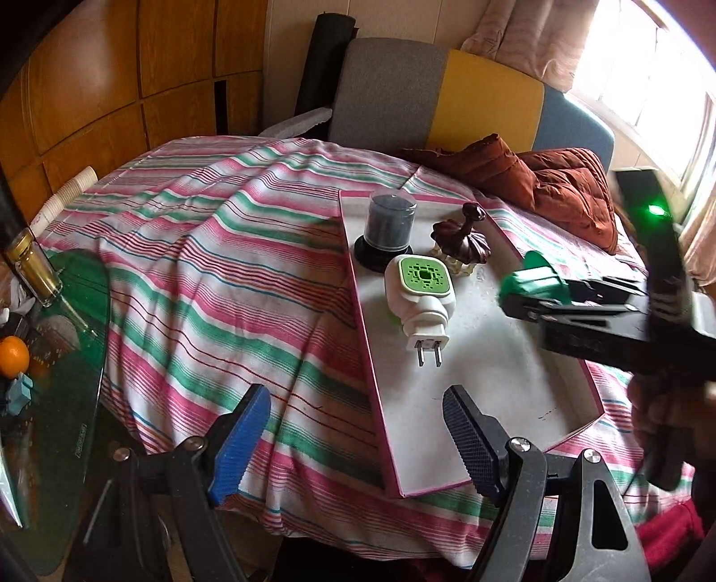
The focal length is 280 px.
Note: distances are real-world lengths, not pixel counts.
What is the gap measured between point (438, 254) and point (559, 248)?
10.87 inches

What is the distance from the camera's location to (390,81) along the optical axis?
0.72 metres

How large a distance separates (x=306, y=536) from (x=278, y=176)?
436 mm

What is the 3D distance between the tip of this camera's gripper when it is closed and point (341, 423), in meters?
0.05

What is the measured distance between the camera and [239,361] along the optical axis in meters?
0.18

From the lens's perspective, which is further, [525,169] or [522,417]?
[525,169]

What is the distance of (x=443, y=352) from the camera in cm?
20.5

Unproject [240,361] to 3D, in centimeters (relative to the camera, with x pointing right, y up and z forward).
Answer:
(-8.1, -3.5, 18.1)

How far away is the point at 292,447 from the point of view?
14.8 cm

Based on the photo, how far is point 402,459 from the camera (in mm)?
152

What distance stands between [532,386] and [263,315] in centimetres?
23.2

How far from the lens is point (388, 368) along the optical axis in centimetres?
19.2

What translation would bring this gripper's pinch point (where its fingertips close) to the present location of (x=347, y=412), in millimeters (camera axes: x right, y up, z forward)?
(-5, -29, 39)

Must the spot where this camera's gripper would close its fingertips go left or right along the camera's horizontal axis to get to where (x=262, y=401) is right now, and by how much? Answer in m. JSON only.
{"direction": "left", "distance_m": 0.039}

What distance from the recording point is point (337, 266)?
25.6 centimetres

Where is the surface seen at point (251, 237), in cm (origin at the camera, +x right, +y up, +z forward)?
(-11.5, 8.3, 27.9)

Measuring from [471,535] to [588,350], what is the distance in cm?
13.7

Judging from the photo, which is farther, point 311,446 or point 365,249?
point 365,249

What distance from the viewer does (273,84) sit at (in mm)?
985

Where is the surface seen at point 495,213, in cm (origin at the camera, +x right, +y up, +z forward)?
(22.2, 15.8, 37.7)

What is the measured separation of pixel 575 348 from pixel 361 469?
0.14m

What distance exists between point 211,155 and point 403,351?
1.789 ft

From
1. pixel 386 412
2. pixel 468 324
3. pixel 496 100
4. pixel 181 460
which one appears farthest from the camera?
pixel 496 100

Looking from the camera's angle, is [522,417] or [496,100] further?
[496,100]

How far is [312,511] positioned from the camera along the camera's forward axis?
0.13 metres

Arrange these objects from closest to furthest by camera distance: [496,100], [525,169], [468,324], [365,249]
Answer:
1. [468,324]
2. [365,249]
3. [525,169]
4. [496,100]

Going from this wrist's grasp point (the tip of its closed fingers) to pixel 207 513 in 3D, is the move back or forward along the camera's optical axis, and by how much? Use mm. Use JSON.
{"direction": "back", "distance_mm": 86}
